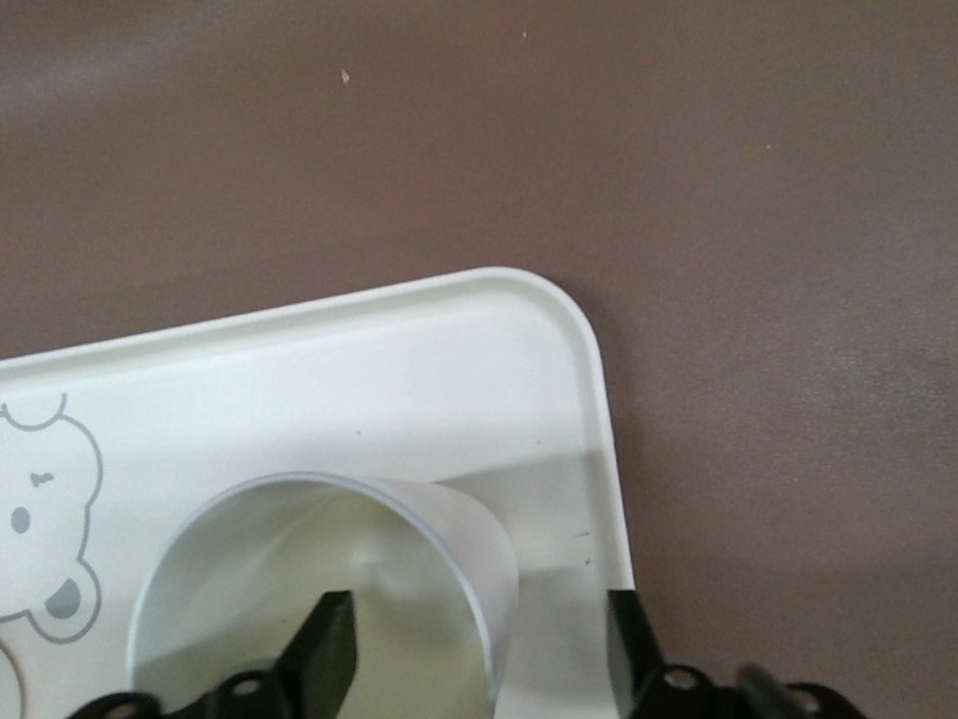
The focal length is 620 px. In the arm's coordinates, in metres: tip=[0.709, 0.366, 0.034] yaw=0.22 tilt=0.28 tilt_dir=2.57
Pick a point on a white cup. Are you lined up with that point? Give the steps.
White cup: pixel (454, 617)
Where the gripper would land: (504, 583)
Offset right in the picture ≈ -0.014 m
Offset up in the picture ≈ -0.009 m
Picture right, in the arm's axes = (cos(yaw), sin(yaw)) = (cos(0.22), sin(0.22)) = (0.976, 0.218)
Picture up, in the arm's axes = (-sin(yaw), cos(yaw)) = (-0.218, 0.976)
Move = offset right × picture right + offset up × picture up = -0.014 × (0.976, 0.218) + (-0.009) × (-0.218, 0.976) = (-0.012, -0.012) m
Goal = tip + move = (0.709, 0.366) + (-0.012, -0.012) = (0.697, 0.354) m
Length of the move = √((-0.012)² + (-0.012)²) = 0.017 m
Lined up (within 0.02 m)? 0.017 < 0.02, so yes
